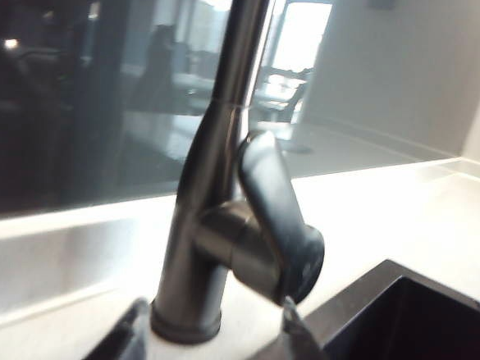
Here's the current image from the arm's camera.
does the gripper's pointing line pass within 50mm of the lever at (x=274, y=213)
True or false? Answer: True
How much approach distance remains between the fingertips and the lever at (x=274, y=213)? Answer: 57mm
